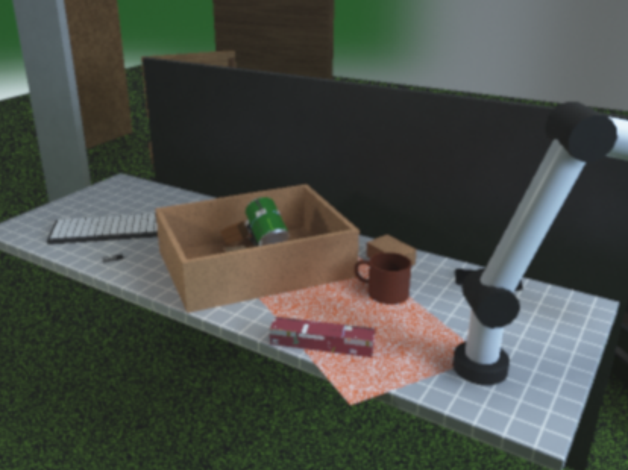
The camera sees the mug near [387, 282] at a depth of 1.37 m.
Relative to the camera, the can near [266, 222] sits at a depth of 1.45 m.
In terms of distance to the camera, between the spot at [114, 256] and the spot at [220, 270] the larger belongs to the spot at [114, 256].
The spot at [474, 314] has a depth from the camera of 1.14 m.
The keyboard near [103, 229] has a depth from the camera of 1.68 m.
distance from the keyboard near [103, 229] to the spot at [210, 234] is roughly 0.30 m
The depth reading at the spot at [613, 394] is 2.12 m.
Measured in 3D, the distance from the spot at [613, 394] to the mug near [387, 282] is 1.16 m.
